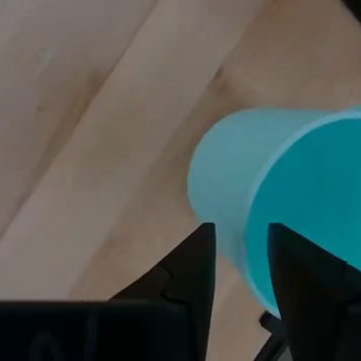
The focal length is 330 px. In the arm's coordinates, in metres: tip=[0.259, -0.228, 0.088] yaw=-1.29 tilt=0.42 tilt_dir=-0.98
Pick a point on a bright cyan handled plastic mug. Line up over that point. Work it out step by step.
Bright cyan handled plastic mug: pixel (321, 196)
Going straight down, the gripper lands at: (166, 182)
Error right in the picture ≈ 0.066 m
Error up in the picture ≈ 0.000 m
Picture right, in the arm's axes = (cos(yaw), sin(yaw)) = (cos(-1.29), sin(-1.29)) = (0.277, -0.961)
Picture up, in the arm's axes = (-sin(yaw), cos(yaw)) = (0.961, 0.277)
Move = error right × picture right + error up × picture up = 0.066 × (0.277, -0.961) + 0.000 × (0.961, 0.277) = (0.018, -0.063) m
Target = tip + move = (0.259, -0.228) + (0.018, -0.063) = (0.277, -0.291) m
Distance to move = √(0.018² + (-0.063)²) = 0.066 m
Lined up before moving (within 0.02 m)? 0.066 ≥ 0.02, so no
